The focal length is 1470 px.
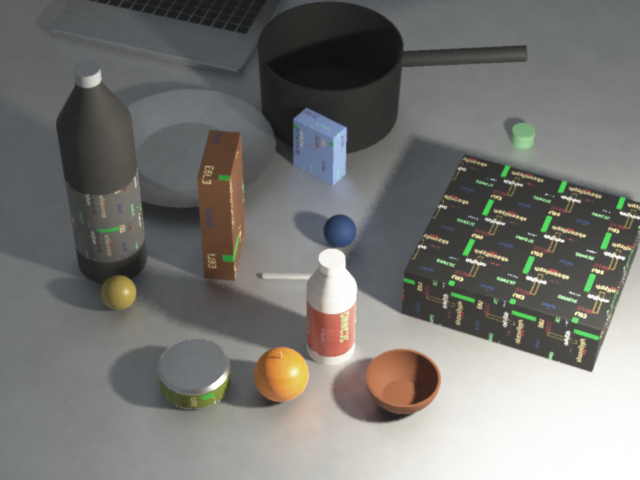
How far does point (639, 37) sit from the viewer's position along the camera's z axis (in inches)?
87.22

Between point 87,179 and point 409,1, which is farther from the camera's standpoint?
point 409,1

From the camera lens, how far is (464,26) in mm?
2232

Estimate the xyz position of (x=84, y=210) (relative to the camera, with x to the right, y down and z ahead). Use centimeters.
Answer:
(-28.3, -3.5, 176.5)

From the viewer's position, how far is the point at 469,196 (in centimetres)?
185.6

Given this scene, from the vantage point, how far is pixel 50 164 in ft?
6.590

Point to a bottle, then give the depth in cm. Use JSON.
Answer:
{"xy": [330, 310], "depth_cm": 169.2}

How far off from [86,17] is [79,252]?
525mm

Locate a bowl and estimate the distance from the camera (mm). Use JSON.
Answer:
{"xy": [403, 380], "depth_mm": 1741}

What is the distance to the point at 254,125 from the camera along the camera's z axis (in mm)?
2043

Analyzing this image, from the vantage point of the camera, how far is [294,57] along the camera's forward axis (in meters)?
2.128

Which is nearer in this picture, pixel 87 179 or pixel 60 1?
pixel 87 179

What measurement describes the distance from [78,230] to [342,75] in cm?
52.5

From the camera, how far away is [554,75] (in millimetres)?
2150

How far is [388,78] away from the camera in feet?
6.471

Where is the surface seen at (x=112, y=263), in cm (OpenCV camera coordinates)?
(-25.8, 2.9, 182.6)

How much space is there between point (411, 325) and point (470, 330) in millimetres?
73

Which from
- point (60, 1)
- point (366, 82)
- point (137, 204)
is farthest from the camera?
point (60, 1)

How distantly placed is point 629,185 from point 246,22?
0.629 meters
